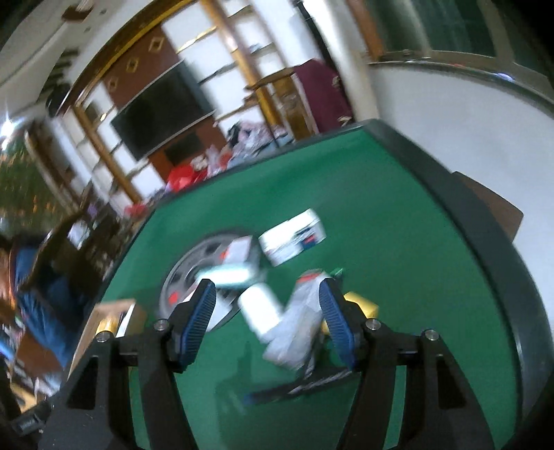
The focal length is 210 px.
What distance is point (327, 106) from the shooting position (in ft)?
3.075

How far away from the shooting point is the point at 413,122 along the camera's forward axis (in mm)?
1121

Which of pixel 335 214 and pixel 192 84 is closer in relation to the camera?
pixel 335 214

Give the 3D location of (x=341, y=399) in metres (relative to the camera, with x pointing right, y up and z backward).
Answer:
(0.065, -0.148, -0.132)

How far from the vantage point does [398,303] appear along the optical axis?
0.572 feet

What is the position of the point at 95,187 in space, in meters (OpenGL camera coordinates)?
(-2.567, 0.621, -2.439)

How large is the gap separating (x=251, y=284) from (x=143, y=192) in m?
2.902

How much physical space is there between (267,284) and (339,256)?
0.323 ft

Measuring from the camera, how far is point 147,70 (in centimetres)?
151.3

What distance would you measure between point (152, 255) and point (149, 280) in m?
0.094

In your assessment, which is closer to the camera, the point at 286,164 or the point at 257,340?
the point at 257,340

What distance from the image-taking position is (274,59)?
1512 mm

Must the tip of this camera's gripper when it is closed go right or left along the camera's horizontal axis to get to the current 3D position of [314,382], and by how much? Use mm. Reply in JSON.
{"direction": "right", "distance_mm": 40}

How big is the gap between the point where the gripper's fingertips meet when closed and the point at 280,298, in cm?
12.8

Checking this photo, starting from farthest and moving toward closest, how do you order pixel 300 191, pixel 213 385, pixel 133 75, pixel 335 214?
pixel 133 75, pixel 300 191, pixel 335 214, pixel 213 385

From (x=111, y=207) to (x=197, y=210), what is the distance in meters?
3.014

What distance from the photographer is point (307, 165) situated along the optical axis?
46.6 cm

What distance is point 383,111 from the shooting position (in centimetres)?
147.4

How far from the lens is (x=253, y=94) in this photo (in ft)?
5.747

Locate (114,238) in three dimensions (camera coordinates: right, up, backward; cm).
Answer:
(-142.1, -9.4, -165.3)

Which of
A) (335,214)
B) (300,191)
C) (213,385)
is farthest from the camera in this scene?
(300,191)

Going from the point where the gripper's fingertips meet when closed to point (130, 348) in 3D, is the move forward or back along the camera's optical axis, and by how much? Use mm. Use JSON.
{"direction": "back", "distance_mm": 68}

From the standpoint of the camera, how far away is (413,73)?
2.669 feet

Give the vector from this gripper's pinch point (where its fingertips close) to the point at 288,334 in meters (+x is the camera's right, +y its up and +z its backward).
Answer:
(0.019, -0.056, -0.043)

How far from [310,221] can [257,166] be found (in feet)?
1.247

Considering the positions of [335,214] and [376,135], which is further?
[376,135]

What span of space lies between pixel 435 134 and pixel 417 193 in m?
1.193
